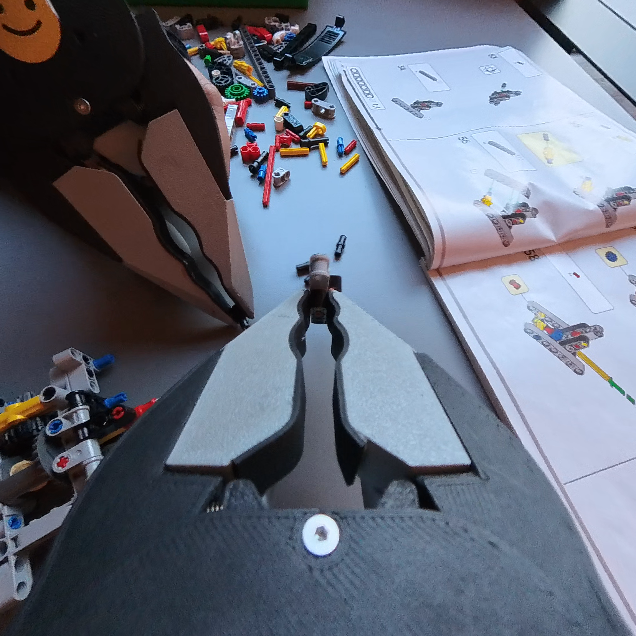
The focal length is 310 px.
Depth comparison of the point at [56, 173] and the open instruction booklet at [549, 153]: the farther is the open instruction booklet at [549, 153].
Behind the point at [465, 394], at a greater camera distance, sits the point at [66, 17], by 3.6 centimetres.
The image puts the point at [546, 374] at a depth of 16.8 centimetres.
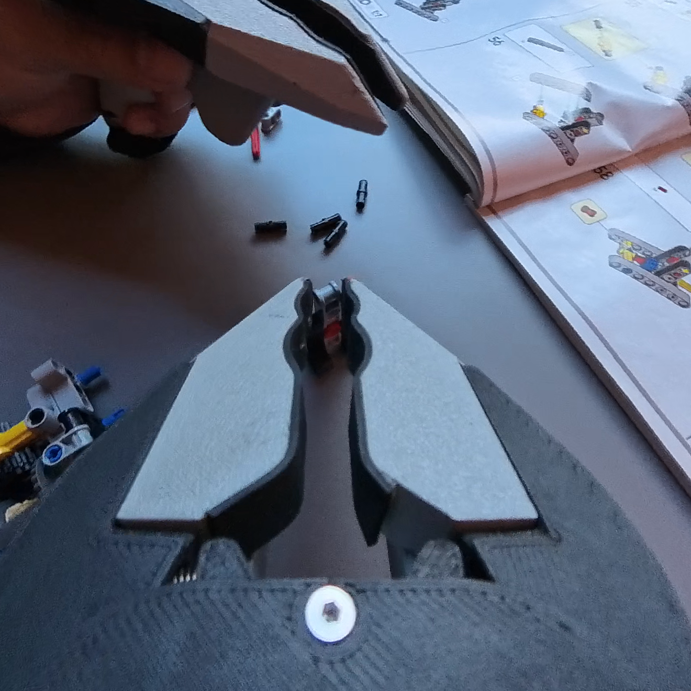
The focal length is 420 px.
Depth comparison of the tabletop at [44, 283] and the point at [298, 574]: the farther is the tabletop at [44, 283].
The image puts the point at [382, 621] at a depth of 5.1 centimetres.
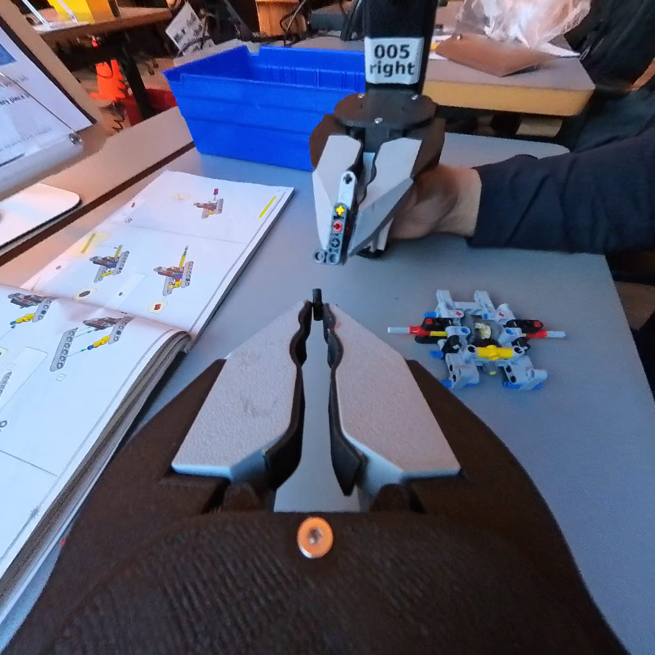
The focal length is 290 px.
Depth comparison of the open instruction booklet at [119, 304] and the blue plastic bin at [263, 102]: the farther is the blue plastic bin.
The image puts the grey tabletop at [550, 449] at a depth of 18.8 centimetres.
